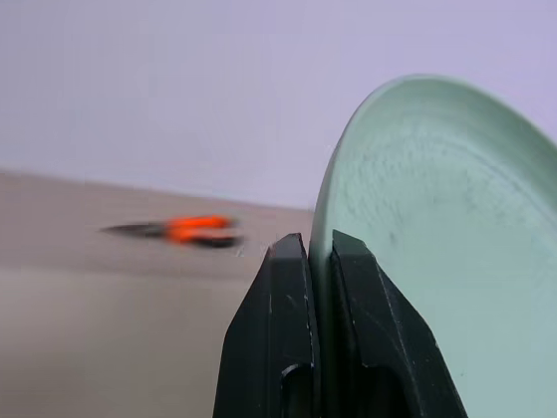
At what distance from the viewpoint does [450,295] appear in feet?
0.461

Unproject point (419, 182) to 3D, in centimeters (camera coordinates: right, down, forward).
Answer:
(5.6, -1.0, 15.6)

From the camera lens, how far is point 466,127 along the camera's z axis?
0.180 meters

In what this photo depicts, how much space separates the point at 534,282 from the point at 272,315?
0.527ft

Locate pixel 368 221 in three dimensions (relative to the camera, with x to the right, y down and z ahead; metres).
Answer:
(0.030, 0.004, 0.131)

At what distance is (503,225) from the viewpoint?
0.590 ft

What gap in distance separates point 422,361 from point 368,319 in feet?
0.034

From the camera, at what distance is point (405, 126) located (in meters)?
0.156

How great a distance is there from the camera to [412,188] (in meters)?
0.152

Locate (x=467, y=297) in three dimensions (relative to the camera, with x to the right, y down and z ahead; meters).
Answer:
(0.070, 0.033, 0.145)

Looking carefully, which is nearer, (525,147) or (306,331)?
(306,331)

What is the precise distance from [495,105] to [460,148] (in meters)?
0.028

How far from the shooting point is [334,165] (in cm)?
10.3

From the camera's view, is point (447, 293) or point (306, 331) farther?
point (447, 293)

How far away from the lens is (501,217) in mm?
181

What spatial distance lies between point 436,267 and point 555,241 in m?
0.096

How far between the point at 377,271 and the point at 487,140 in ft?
0.474

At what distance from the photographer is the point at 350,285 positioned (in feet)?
0.237

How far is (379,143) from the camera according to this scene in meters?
0.144

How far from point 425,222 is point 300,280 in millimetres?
95
